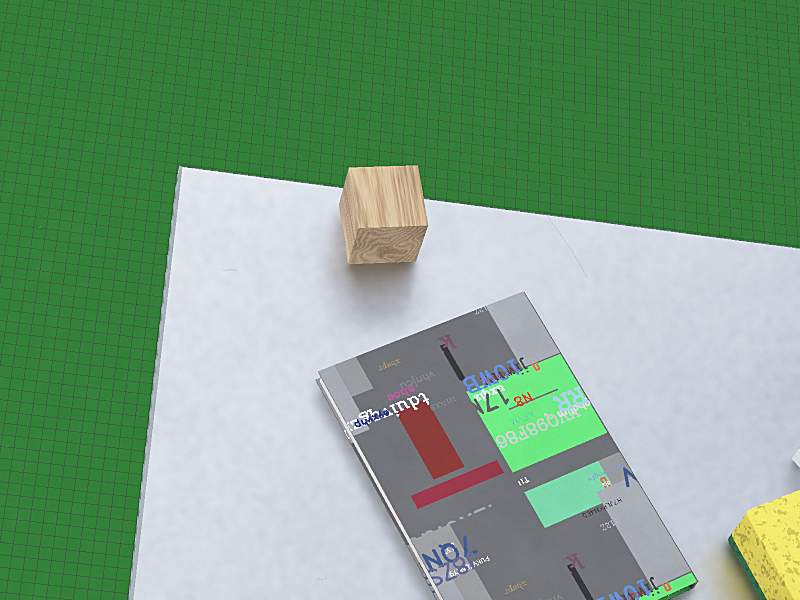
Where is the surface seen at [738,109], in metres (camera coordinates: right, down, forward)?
(0.378, -0.212, 2.591)

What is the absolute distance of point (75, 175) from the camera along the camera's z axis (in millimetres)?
2403

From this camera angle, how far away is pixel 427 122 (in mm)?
2511

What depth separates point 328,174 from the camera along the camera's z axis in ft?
8.06

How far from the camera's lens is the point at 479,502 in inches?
48.81

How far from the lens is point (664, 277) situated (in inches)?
52.90

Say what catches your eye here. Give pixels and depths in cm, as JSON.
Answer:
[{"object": "book", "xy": [501, 465], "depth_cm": 125.3}]

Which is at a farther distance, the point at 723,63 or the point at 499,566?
the point at 723,63

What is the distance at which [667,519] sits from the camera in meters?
1.27

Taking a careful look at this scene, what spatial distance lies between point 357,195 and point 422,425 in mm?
135

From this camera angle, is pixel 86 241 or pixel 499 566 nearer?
pixel 499 566

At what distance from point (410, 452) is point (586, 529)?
0.10 m

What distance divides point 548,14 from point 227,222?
1355mm

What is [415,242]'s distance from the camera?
4.270ft

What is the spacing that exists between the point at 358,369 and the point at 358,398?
0.058ft

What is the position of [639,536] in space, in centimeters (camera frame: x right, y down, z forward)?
(12.8, 12.7, 124.6)

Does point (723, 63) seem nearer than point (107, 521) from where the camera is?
No

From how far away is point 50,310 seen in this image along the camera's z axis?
2320 mm
